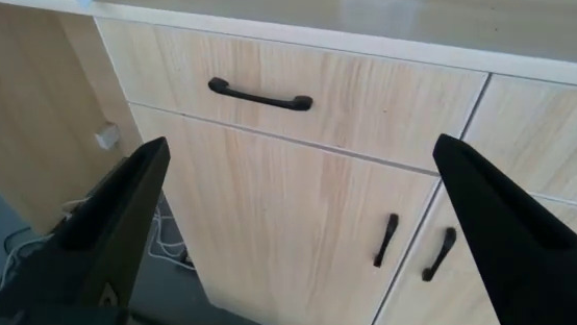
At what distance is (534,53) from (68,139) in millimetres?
1420

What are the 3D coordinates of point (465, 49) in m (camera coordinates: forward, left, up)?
(0.253, -0.130, 0.084)

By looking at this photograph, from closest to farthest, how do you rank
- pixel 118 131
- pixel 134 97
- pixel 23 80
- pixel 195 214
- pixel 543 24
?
pixel 543 24 → pixel 134 97 → pixel 195 214 → pixel 23 80 → pixel 118 131

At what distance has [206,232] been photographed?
661 mm

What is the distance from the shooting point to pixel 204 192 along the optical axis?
0.542 meters

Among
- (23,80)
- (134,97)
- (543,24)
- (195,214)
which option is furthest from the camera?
(23,80)

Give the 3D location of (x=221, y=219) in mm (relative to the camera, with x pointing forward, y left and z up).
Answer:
(596, 119, -101)

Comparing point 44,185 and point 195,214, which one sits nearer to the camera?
point 195,214

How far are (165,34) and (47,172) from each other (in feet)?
3.856

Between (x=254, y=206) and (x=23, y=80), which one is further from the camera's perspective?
(x=23, y=80)

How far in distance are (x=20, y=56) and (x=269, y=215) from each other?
39.84 inches

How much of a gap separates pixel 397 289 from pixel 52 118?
1233 mm

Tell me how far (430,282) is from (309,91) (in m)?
0.366

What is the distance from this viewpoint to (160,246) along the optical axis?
1.165m

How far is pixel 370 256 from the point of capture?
0.517m

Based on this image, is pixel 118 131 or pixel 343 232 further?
pixel 118 131

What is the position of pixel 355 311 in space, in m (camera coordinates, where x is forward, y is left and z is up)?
(0.693, -0.136, -0.305)

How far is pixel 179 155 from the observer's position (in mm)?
488

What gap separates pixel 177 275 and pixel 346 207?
84.9 cm

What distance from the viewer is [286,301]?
0.786m

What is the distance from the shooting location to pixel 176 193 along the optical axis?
58.1cm

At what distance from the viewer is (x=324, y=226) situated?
499 mm

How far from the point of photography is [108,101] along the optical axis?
49.66 inches
